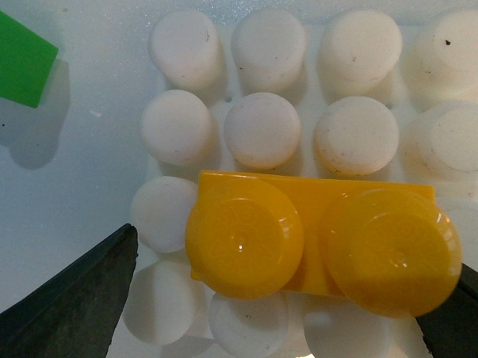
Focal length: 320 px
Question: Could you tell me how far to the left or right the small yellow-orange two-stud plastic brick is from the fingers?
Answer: Estimate: 0.5 inches right.

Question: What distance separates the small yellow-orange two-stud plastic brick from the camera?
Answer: Approximately 3.1 inches.

